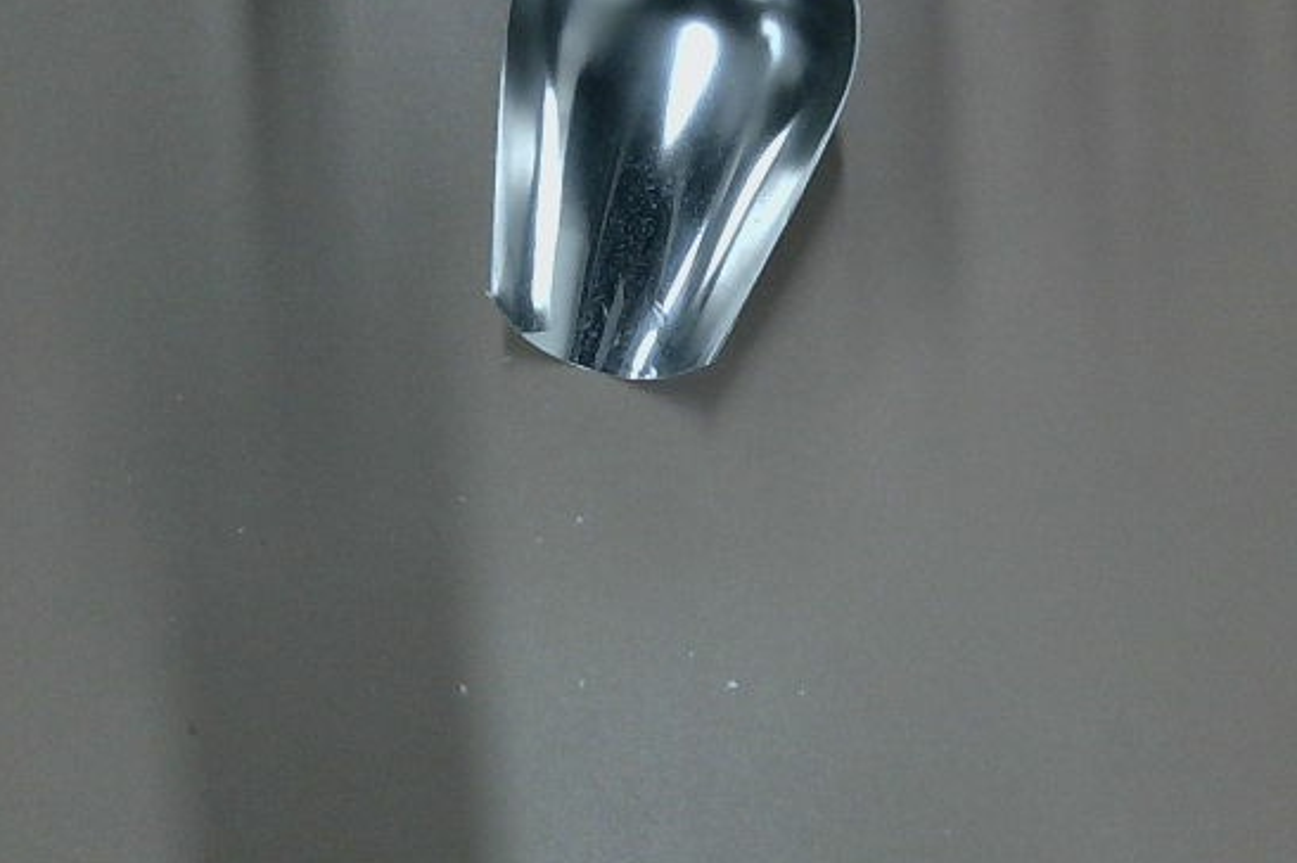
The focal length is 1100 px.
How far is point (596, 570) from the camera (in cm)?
33.6
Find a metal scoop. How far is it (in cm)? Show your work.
Pixel: (679, 65)
Opposite edges: (503, 66), (839, 110)
Span in pixels = √((839 - 503)² + (110 - 66)²) = 339 px
True span ≈ 9.5 cm
Depth = focal length · true span / span in pixels = 1100 · 9.5 / 339 = 30.8 cm
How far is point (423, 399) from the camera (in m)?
0.334
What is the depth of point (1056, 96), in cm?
34.6
